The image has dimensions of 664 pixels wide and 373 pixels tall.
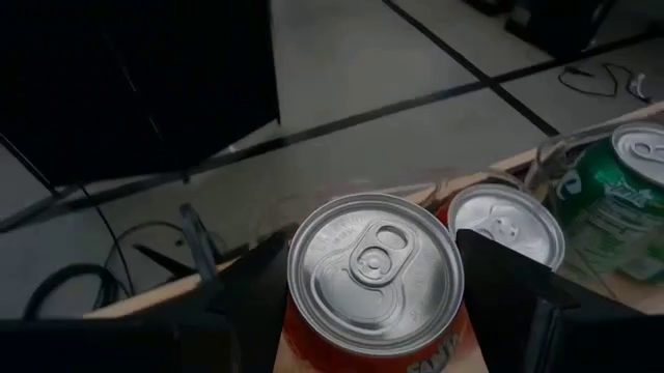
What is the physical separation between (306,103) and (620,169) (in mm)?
1730

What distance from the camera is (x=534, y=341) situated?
0.210 feet

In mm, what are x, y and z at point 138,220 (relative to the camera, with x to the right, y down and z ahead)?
(-788, 122, 1343)

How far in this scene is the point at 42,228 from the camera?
1.317 meters

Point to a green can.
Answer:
(612, 197)

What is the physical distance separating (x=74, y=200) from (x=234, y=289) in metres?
1.723

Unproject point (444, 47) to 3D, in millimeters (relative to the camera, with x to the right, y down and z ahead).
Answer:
(721, -936, 2187)

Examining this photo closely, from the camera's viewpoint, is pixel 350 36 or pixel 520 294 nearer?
pixel 520 294

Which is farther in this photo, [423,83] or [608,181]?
[423,83]

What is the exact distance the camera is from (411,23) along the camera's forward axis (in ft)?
7.887

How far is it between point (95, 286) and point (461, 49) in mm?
2302

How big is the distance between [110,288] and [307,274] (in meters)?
1.326

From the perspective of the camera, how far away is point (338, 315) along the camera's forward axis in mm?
87

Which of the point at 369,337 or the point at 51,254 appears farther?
the point at 51,254

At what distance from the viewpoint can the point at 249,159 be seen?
1556 millimetres

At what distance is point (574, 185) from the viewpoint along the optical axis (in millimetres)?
209

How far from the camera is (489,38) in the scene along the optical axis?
2251 millimetres

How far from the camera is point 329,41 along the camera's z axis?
2.243 m
